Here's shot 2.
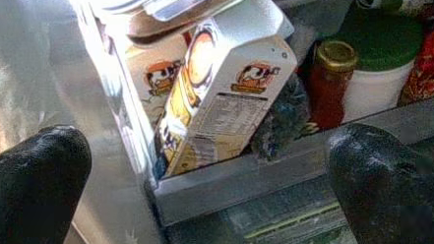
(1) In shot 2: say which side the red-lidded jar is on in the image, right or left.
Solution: Right.
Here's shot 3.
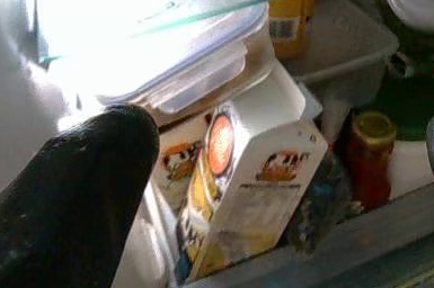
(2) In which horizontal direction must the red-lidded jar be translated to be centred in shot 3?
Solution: Left.
